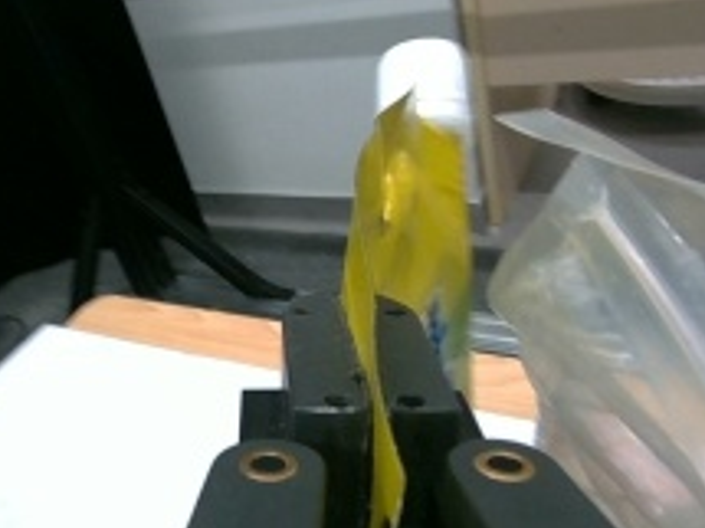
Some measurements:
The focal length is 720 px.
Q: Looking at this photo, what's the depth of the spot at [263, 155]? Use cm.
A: That's 166.8cm.
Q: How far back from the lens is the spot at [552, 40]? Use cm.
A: It's about 130.7cm away.
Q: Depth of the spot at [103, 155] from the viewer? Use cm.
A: Close to 142.5cm.
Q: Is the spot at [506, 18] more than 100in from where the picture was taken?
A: No
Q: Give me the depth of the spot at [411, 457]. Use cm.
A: It's roughly 8.2cm from the lens.
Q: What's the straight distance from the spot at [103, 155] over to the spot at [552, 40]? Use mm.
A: My estimate is 879mm.
